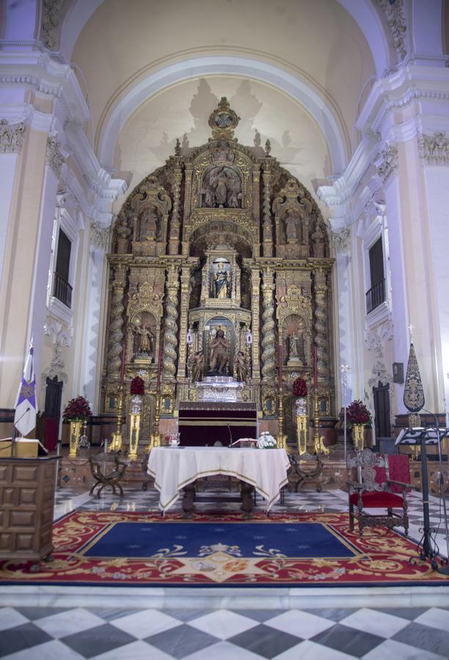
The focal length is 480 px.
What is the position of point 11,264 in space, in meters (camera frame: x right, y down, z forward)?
(-4.04, -1.24, 9.03)

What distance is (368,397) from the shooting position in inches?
496

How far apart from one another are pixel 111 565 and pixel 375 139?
1143cm

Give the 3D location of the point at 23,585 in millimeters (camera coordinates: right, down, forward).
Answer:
(-1491, 1893, 3527)

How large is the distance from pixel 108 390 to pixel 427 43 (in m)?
11.6

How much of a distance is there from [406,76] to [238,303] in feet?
23.7

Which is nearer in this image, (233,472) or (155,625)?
(155,625)

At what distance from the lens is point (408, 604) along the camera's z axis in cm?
346

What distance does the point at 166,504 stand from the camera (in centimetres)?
600

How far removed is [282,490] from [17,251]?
22.3 ft

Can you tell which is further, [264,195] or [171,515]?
[264,195]

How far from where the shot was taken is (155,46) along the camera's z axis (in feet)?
45.8

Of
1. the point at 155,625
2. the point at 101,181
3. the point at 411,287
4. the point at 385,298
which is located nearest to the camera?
the point at 155,625

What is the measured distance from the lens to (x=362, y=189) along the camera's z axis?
43.5ft

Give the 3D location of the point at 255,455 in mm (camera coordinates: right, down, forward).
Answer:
(404, 1629, 6168)

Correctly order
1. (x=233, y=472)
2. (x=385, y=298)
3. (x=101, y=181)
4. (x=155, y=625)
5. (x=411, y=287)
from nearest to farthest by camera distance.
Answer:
(x=155, y=625) → (x=233, y=472) → (x=411, y=287) → (x=385, y=298) → (x=101, y=181)

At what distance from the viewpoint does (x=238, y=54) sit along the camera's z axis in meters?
14.5

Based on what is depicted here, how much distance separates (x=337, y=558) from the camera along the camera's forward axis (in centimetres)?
439

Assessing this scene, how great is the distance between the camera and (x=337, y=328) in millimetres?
14328

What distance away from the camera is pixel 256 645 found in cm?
280

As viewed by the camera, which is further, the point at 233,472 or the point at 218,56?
the point at 218,56

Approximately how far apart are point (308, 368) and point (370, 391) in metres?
2.12

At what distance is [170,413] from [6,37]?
967 centimetres
